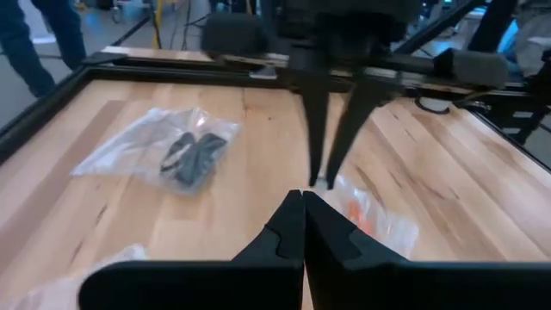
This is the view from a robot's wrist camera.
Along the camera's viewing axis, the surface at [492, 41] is 517 millimeters out.
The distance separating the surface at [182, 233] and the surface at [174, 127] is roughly 165 millimeters.
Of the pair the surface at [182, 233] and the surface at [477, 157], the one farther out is the surface at [477, 157].
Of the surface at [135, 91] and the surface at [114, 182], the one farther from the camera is the surface at [135, 91].
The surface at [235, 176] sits 333 millimeters from the camera.
